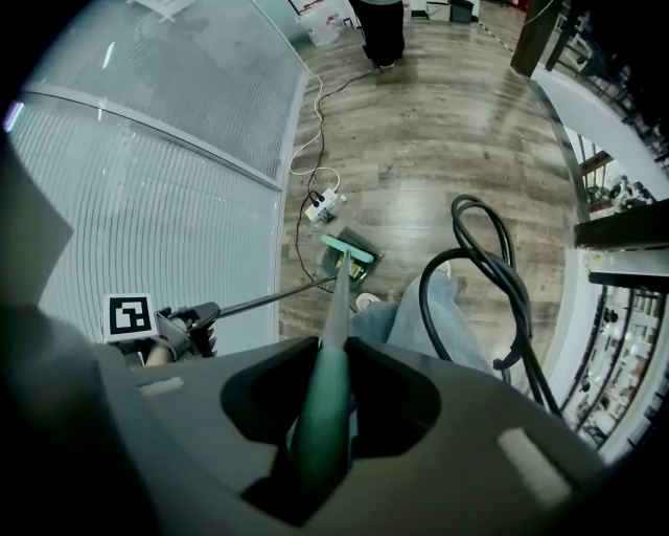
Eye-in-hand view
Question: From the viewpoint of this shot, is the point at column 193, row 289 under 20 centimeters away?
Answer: No

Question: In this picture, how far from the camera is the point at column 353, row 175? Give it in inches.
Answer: 33.1 inches

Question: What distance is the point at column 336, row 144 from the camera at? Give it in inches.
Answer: 34.6 inches

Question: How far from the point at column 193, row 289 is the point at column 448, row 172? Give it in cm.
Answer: 133.7 centimeters

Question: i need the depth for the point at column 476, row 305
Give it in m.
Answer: 0.618 meters

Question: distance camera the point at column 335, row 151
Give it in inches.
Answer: 34.7 inches

